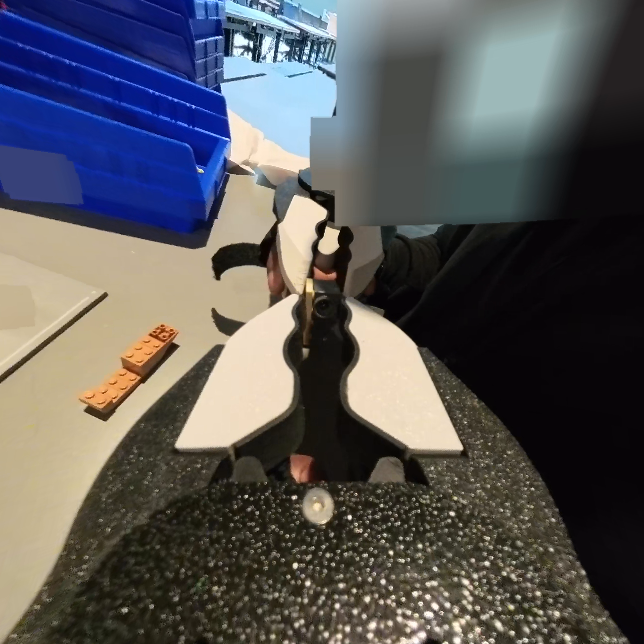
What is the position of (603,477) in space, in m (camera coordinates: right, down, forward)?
(0.156, 0.086, 0.149)

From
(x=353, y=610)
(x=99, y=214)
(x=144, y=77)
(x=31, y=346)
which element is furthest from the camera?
(x=144, y=77)

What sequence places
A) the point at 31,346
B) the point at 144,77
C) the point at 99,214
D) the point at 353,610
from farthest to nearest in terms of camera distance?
1. the point at 144,77
2. the point at 99,214
3. the point at 31,346
4. the point at 353,610

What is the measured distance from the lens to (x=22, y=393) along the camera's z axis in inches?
6.81

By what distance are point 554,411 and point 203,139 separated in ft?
1.70

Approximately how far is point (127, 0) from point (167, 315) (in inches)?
21.65

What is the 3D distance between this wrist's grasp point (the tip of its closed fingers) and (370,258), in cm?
4.9

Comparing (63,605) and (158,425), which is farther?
(158,425)

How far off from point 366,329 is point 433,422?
4.2 cm

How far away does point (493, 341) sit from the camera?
0.22m

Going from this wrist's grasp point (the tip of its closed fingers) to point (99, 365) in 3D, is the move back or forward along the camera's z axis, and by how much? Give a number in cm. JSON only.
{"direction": "forward", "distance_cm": 5.6}

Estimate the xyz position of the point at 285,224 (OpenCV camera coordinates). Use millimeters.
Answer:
(-23, -60, 167)

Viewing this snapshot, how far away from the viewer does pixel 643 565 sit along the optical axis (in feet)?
0.43

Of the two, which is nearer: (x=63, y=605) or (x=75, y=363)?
(x=63, y=605)

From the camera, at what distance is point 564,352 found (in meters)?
0.17

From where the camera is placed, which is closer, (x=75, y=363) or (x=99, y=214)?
(x=75, y=363)

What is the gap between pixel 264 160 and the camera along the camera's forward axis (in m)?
0.46

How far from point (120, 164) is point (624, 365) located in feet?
1.35

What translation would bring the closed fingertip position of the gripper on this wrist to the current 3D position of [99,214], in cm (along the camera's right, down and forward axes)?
(-24.3, -10.7, 15.3)

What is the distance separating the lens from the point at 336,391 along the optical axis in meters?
0.25

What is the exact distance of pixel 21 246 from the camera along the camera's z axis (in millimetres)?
240

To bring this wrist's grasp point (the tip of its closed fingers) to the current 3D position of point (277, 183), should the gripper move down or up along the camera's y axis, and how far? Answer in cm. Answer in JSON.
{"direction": "up", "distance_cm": 22.7}

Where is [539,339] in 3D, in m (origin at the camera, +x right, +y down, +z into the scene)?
(0.152, 0.012, 0.189)

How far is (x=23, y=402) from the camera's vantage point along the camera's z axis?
170mm

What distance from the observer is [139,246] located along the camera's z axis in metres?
0.29

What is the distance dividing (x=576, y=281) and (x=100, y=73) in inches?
22.22

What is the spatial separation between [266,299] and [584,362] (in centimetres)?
26.4
